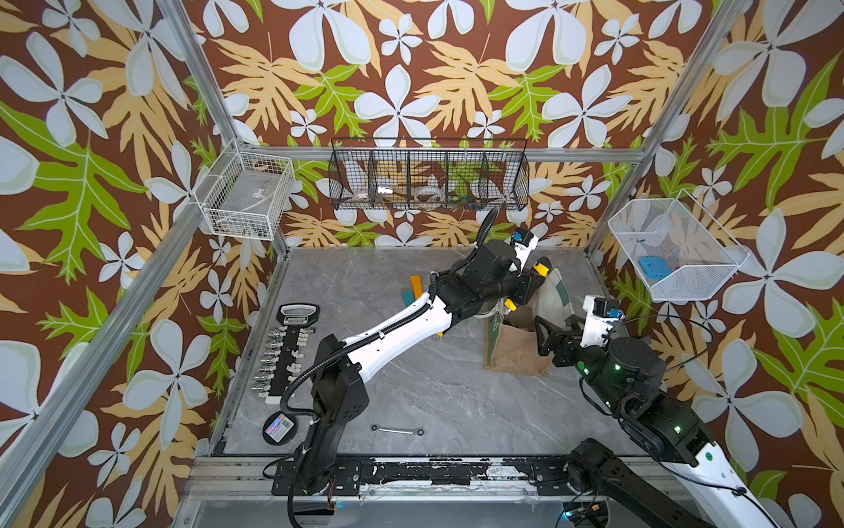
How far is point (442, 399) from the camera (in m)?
0.875
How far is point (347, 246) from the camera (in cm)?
126.0
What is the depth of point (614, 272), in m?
1.122
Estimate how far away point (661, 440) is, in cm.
44.4
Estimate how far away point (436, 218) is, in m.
1.161
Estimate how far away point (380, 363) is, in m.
0.492
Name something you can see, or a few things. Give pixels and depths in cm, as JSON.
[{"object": "white mesh basket", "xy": [678, 251], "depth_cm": 83.3}, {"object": "black wire basket", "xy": [455, 173], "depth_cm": 97.9}, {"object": "socket set rail", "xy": [292, 319], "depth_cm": 101.3}, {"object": "blue object in basket", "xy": [654, 267], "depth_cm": 81.8}]
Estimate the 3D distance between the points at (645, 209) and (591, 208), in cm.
18.4
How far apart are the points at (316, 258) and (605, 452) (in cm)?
103.9
